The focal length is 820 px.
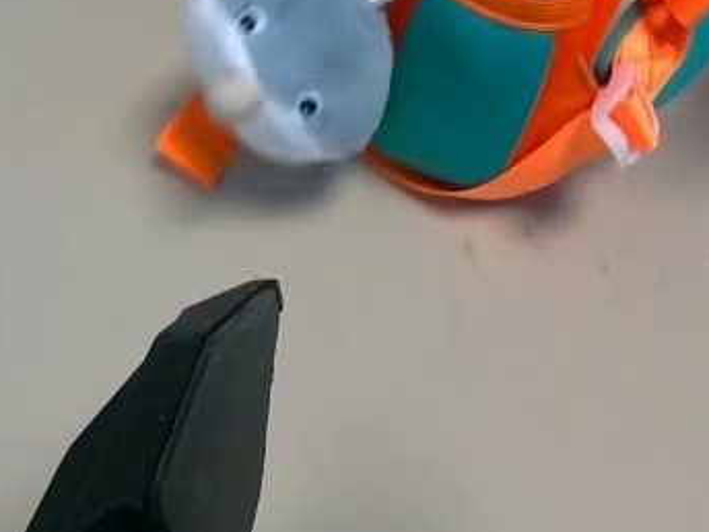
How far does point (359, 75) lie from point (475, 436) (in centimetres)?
13.2

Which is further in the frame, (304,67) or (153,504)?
(304,67)

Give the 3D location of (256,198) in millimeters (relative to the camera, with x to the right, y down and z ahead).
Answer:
(-37, -26, 325)

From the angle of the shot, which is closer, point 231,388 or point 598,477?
point 231,388

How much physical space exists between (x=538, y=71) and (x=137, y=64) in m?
0.172

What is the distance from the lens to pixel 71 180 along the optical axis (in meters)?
0.312

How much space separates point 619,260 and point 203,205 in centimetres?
17.3

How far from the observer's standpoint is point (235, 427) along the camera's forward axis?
0.105 metres

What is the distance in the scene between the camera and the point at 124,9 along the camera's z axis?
0.381 meters

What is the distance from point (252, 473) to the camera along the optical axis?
0.110 m

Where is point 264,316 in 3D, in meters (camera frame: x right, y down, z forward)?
(-0.013, 0.007, 0.120)

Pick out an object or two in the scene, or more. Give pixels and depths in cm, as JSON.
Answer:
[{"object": "grey plush penguin charm", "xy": [281, 48], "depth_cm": 27.5}]

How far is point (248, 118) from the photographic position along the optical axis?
28.0 cm

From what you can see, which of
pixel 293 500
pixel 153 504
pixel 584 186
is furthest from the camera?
pixel 584 186

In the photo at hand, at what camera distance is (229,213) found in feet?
1.042

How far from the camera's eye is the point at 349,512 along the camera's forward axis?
249 mm

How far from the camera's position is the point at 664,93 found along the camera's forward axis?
328 millimetres

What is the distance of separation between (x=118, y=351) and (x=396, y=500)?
0.101 m
